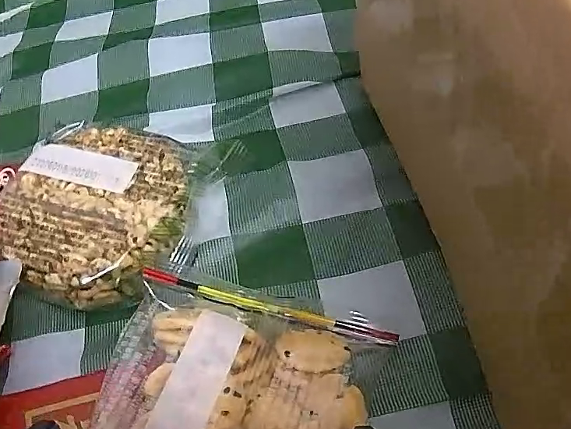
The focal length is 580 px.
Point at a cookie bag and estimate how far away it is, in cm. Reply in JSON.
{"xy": [96, 205], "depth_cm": 22.2}
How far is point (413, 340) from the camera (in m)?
0.192
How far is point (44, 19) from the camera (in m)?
0.352
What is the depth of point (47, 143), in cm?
24.4
